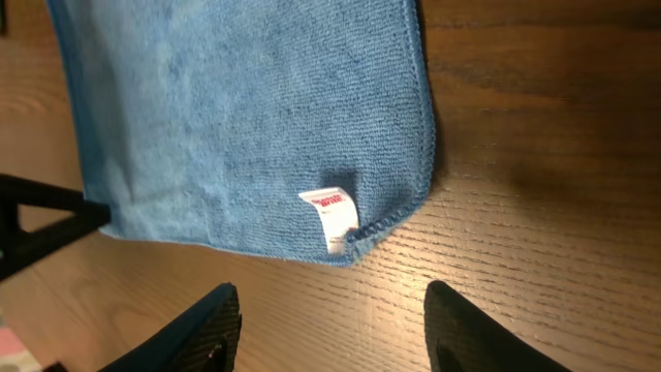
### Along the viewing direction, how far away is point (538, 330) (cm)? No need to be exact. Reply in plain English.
It's 12 cm away.

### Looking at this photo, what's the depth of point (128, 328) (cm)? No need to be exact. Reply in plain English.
33 cm from the camera.

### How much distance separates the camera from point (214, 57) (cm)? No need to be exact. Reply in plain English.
19 cm or so.

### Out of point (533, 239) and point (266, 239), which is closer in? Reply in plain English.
point (533, 239)

